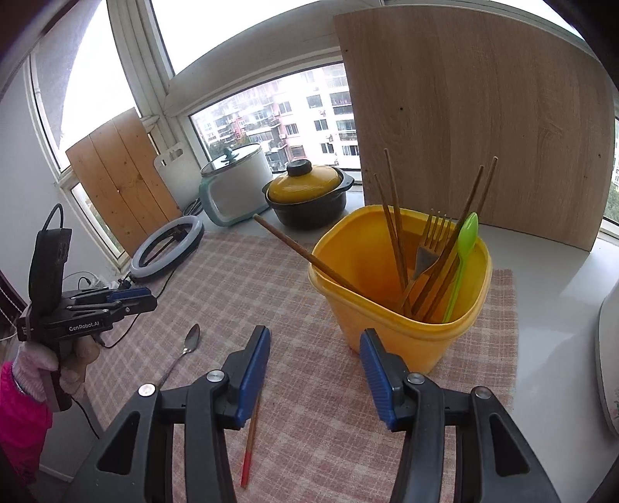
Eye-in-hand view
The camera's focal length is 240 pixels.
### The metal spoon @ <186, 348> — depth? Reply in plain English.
About 33.6cm from the camera.

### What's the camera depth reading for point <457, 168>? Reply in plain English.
That's 33.2cm.

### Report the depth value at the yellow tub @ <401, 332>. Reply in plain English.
About 14.1cm from the camera.

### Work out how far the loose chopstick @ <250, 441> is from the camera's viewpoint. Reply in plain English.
21.8cm from the camera.

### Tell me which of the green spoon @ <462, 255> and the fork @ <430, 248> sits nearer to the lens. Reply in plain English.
I'd say the green spoon.

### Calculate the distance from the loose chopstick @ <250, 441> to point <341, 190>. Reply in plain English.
Just about 41.3cm.

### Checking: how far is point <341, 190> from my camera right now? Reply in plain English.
That's 41.0cm.

